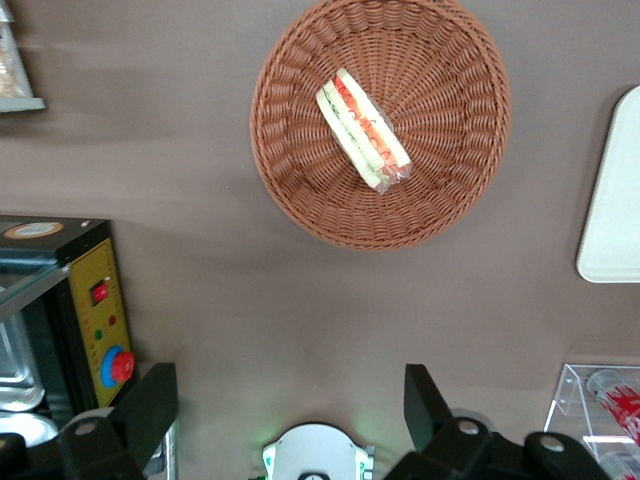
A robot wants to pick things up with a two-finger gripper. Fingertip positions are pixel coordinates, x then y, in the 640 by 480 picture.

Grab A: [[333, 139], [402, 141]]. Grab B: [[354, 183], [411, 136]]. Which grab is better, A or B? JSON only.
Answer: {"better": "B", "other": "slips"}

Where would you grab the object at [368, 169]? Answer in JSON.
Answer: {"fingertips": [[342, 164], [394, 115]]}

